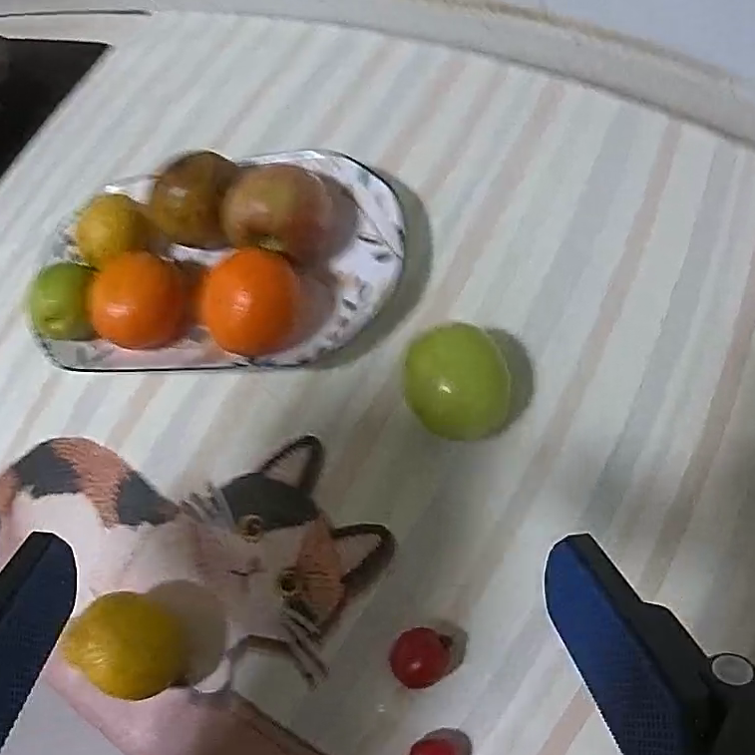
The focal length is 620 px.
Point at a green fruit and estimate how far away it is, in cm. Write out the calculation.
Location: (459, 381)
Opposite edges: (458, 322), (458, 439)
Apparent size = 439 - 322 = 117 px
Physical size ≈ 6.0 cm
Depth = focal length * physical size / apparent size = 620 * 6.0 / 117 = 31.8 cm
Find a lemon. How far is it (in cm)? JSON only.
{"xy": [126, 642], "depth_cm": 29.1}
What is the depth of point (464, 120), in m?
0.415
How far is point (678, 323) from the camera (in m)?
0.320
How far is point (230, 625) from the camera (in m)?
0.333
